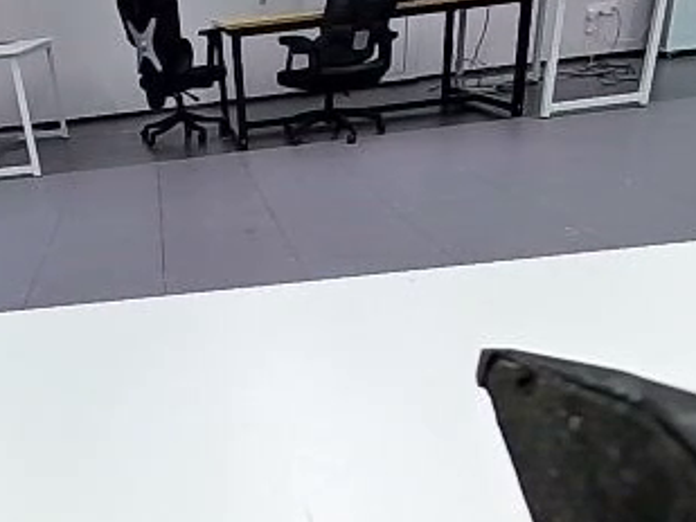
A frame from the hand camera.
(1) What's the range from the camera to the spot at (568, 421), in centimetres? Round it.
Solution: Approx. 8 centimetres
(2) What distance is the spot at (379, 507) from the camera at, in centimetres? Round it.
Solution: Approx. 25 centimetres
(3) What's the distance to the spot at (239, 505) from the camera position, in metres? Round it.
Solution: Approx. 0.25 metres
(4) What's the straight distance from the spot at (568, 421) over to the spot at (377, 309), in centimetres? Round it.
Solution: Approx. 31 centimetres
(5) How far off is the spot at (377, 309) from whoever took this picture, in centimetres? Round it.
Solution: Approx. 40 centimetres
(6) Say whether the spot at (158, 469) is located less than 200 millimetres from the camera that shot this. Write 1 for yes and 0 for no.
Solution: 0
